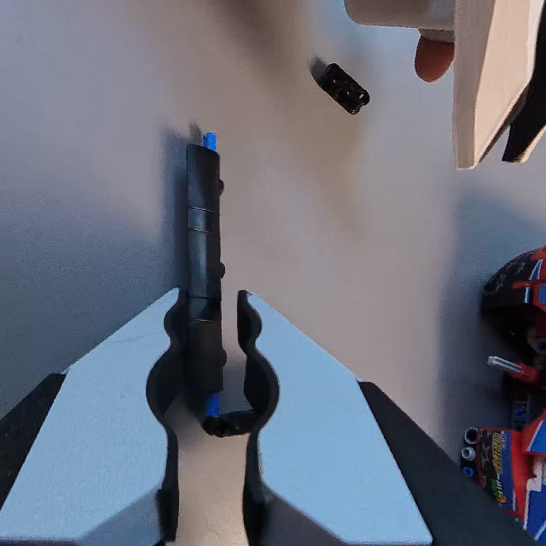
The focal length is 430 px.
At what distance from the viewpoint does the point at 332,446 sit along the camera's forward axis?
77 mm

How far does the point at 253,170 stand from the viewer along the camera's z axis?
18.1 centimetres

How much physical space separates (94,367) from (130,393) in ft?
0.042

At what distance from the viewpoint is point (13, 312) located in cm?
12.5

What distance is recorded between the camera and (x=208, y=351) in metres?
0.143

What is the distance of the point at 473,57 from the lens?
0.139 metres

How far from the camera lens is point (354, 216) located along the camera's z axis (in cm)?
20.0

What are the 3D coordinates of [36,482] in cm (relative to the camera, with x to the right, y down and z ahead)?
(-3.9, 3.5, 6.2)

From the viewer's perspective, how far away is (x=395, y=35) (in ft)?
0.788

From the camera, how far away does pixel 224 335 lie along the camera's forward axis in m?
0.157

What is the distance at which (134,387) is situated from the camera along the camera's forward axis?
8.6cm

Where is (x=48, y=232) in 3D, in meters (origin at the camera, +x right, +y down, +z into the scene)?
(-0.075, -0.013, 0.136)

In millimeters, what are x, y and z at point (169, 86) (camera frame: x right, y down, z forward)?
(-42, -69, 172)
